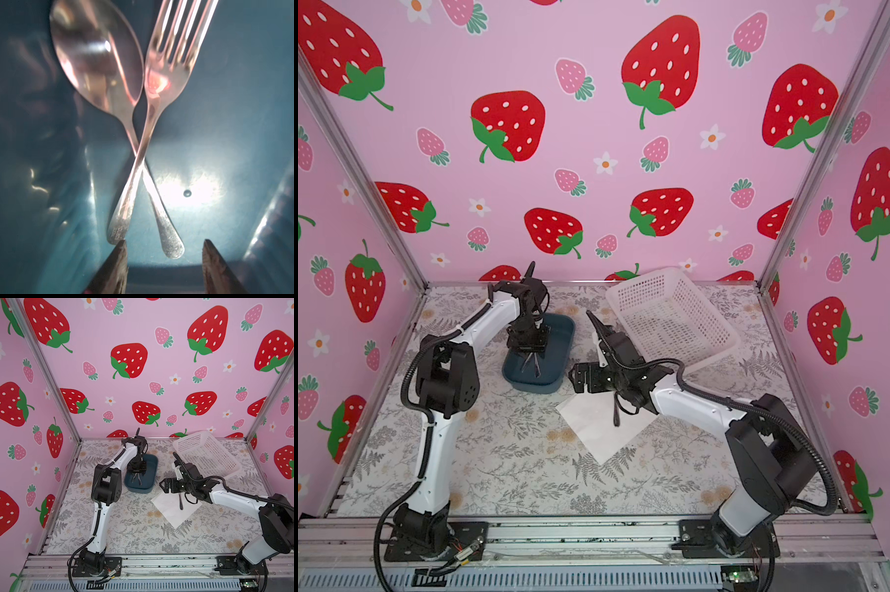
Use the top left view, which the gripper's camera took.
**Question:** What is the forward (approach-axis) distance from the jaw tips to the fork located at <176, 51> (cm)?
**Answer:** 2.8

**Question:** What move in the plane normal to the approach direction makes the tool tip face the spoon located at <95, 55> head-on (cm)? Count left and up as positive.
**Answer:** 3.1, 9.1

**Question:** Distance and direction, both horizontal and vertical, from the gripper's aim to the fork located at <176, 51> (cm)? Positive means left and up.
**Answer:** -0.6, 9.3

